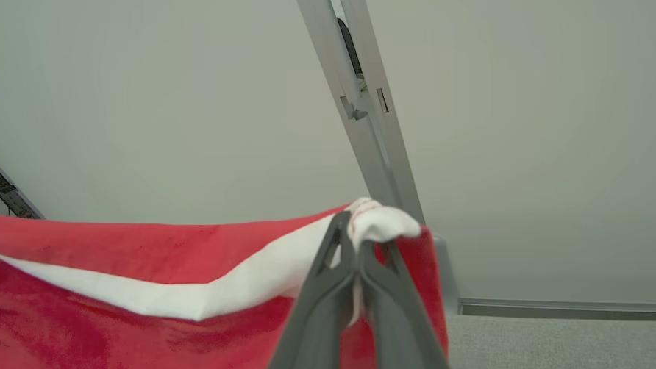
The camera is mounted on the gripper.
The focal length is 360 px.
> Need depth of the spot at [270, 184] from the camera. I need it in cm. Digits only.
63.0
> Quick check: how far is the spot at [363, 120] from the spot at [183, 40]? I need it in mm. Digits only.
288
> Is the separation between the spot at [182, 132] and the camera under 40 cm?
Nope.
